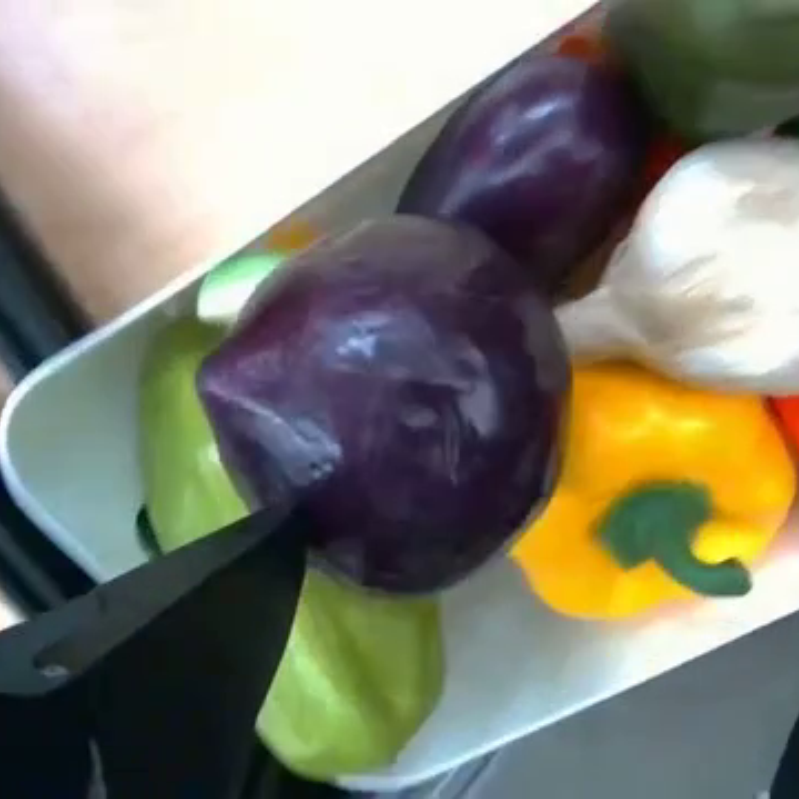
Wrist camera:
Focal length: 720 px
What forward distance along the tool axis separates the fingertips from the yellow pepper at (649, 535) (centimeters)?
4 cm

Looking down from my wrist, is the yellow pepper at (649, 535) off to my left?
no

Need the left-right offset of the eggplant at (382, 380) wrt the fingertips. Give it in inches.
left: 1 in

